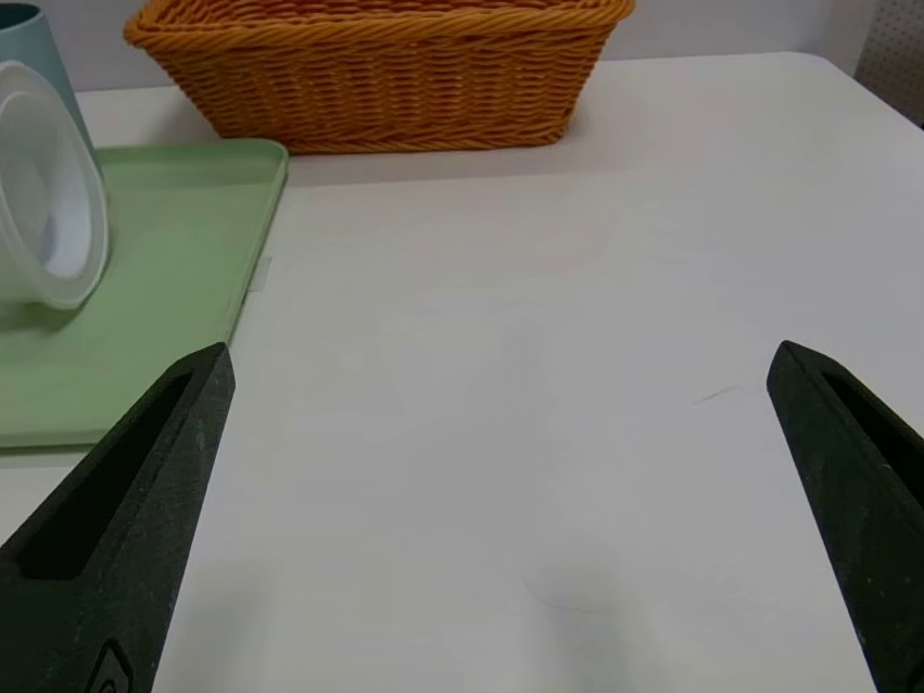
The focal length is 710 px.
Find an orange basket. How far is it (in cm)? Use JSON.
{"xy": [318, 74], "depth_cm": 40.9}
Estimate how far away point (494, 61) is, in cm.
39.9
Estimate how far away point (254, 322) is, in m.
0.319
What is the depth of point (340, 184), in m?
0.418
